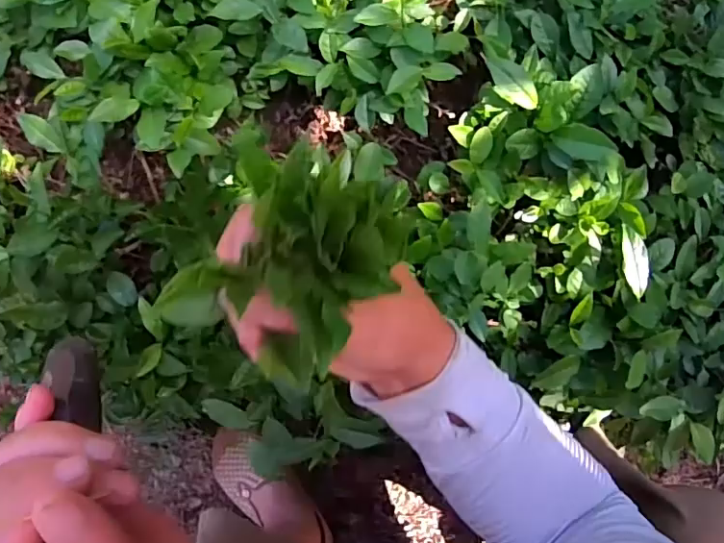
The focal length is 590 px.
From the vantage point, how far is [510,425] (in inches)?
12.74

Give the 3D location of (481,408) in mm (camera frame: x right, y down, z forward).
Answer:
(66, 73, 310)

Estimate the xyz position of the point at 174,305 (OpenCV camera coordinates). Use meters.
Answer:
(-0.076, 0.015, 0.234)

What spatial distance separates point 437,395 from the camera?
0.305 m

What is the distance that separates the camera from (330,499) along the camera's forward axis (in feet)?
2.551

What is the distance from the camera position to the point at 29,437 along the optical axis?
176mm

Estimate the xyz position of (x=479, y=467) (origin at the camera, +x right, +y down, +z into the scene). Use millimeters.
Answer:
(73, 114, 331)

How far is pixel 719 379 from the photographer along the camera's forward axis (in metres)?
0.639

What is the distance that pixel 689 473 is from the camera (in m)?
0.861

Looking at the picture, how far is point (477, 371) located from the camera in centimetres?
31.0

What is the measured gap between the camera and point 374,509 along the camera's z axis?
2.598 ft

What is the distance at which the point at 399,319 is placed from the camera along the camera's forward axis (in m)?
0.274
